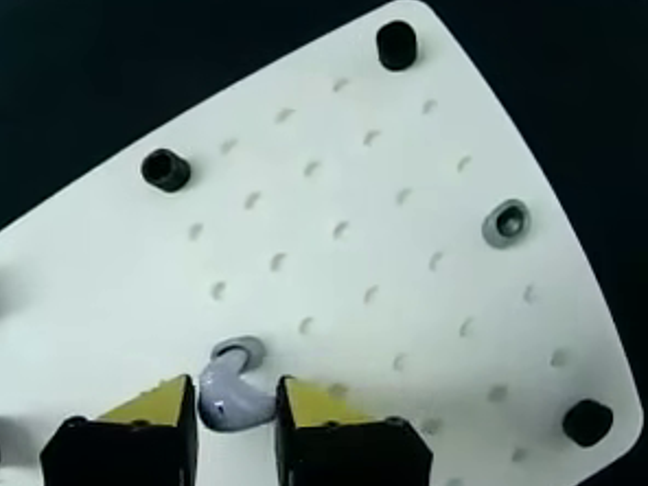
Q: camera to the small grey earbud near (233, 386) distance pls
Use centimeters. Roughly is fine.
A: 9 centimeters
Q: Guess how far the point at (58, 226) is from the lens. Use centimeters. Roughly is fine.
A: 15 centimeters
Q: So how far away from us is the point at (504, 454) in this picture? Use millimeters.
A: 114 millimeters
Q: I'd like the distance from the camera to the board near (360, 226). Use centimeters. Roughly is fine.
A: 13 centimeters
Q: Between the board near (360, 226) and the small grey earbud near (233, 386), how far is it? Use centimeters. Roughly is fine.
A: 6 centimeters
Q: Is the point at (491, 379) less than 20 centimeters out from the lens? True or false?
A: true
